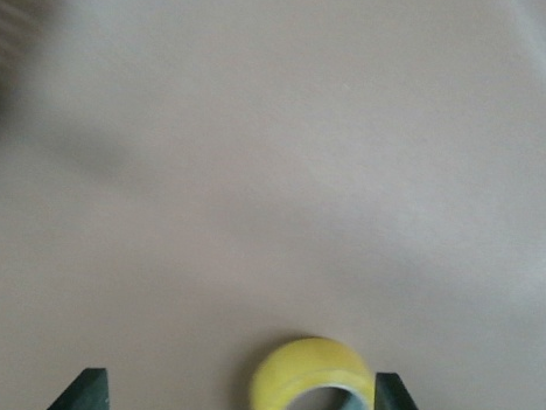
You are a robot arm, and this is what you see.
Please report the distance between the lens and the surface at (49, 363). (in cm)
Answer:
36.0 centimeters
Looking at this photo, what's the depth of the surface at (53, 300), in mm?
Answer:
350 millimeters
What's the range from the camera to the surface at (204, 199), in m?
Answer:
0.353 meters
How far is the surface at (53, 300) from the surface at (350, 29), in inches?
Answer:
12.2 inches
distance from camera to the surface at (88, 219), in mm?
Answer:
341 millimeters
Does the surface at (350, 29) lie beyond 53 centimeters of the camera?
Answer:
nope
